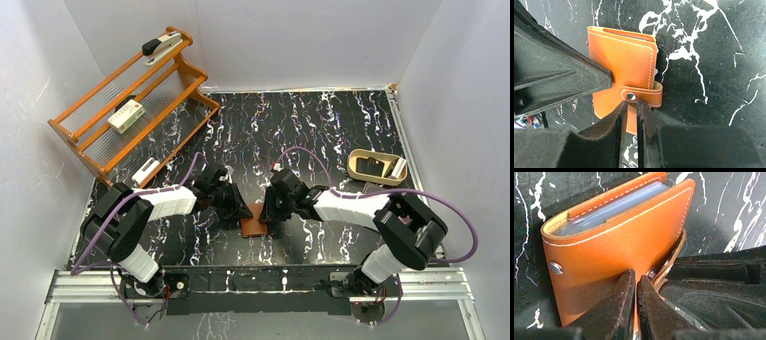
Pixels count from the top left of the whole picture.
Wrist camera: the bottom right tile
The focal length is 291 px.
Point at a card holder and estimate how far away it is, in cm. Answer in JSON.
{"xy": [621, 236], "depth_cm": 12.3}
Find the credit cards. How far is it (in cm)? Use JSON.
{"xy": [614, 209], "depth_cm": 12.4}
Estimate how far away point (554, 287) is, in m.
0.13
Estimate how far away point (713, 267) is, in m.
0.17
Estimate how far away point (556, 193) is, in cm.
10.9
